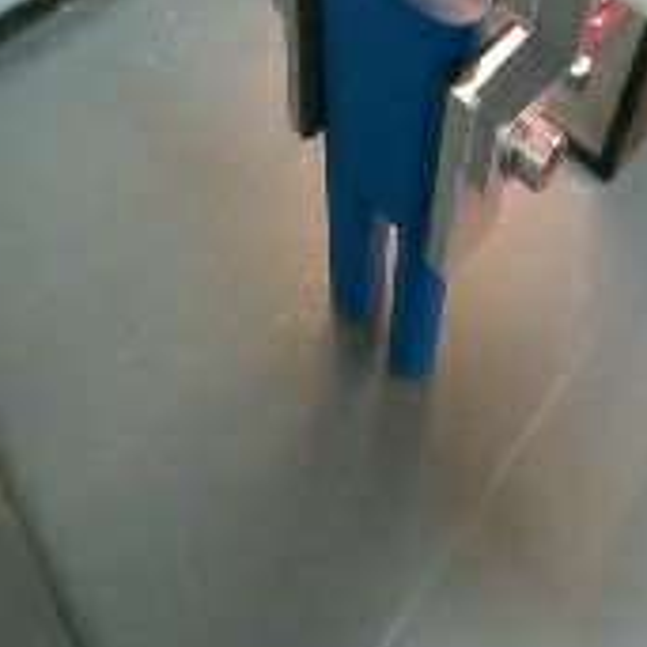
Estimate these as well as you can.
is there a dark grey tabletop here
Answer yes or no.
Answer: Yes.
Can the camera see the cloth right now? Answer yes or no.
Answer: No.
